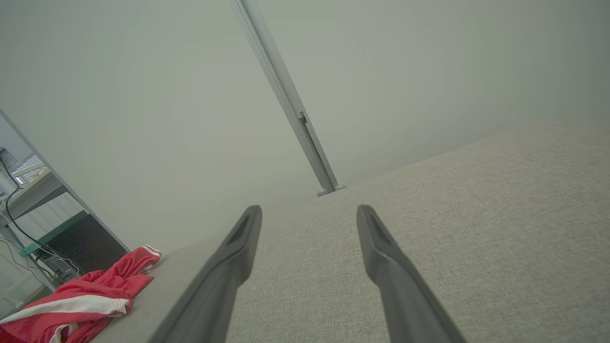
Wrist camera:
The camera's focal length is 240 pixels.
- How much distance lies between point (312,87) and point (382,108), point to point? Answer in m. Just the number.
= 0.205
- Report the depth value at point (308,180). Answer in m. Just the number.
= 0.817
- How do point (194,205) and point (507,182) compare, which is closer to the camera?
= point (507,182)
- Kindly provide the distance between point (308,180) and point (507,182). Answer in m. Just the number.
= 0.587
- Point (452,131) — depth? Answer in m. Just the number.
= 0.651
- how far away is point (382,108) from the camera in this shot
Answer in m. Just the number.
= 0.653
